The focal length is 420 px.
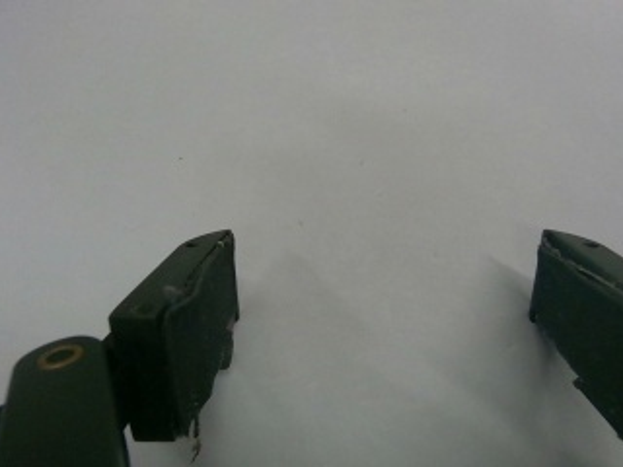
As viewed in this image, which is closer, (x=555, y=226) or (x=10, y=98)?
(x=555, y=226)

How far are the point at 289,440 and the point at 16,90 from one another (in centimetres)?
14.6

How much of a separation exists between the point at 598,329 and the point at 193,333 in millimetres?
69

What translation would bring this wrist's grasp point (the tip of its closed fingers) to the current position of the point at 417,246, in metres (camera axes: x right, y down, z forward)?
(0.010, -0.005, 0.003)

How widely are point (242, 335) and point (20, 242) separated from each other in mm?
69

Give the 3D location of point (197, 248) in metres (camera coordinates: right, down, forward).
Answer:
(-0.022, 0.003, 0.085)

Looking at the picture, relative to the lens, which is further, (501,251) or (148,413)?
(501,251)

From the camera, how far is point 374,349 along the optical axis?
104 millimetres

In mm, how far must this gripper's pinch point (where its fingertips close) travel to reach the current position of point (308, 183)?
34

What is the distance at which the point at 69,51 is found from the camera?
16.0 centimetres

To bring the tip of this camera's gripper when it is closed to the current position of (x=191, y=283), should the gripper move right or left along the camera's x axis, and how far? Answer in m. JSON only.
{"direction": "left", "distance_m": 0.039}

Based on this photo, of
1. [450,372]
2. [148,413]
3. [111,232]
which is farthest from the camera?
[111,232]

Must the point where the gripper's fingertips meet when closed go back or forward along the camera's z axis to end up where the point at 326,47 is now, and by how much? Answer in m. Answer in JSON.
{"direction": "forward", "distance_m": 0.040}

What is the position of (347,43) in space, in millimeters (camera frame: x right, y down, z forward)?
(13, -68, 151)

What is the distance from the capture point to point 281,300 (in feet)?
0.363

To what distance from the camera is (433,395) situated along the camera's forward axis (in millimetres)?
98

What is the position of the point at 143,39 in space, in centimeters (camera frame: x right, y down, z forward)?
(-6.1, -7.1, 16.0)

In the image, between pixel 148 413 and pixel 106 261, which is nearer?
pixel 148 413

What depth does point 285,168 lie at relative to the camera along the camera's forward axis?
0.128 metres

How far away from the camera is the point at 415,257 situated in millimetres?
113

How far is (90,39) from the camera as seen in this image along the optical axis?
0.531ft

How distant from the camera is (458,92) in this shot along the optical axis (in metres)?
0.138

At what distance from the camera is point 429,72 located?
14.2 centimetres

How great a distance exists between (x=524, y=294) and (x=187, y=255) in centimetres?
8.2

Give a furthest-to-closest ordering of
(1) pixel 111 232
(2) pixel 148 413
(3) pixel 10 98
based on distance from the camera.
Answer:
(3) pixel 10 98 → (1) pixel 111 232 → (2) pixel 148 413

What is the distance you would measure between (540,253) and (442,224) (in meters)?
0.032

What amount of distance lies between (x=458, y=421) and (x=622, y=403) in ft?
0.129
